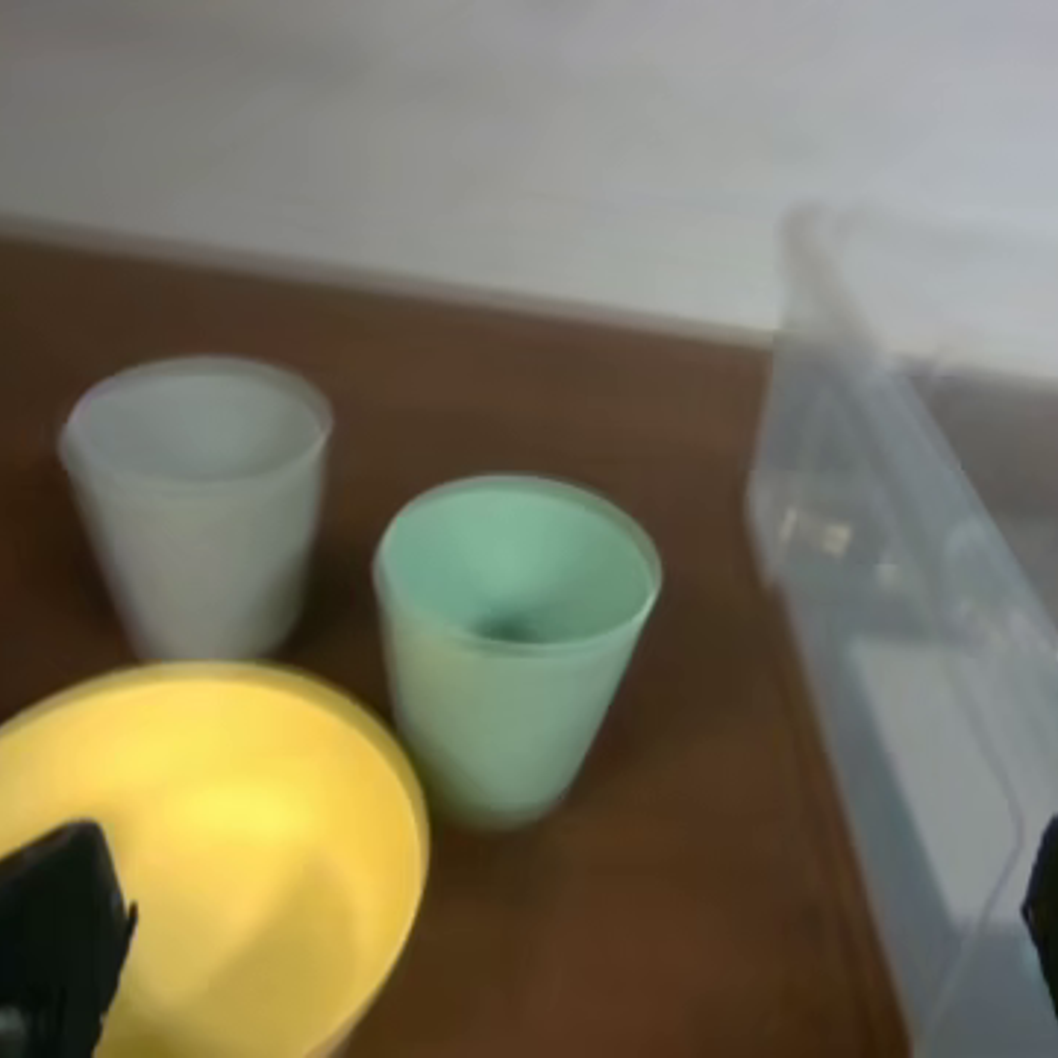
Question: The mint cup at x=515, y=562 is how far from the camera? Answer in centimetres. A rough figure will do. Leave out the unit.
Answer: 31

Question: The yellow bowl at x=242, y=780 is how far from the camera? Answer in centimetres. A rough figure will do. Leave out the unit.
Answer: 27

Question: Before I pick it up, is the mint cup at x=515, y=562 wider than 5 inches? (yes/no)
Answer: no

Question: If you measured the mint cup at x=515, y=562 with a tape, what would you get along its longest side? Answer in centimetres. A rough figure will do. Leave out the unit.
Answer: 10

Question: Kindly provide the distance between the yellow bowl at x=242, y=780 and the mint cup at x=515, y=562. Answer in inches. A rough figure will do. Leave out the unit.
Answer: 4

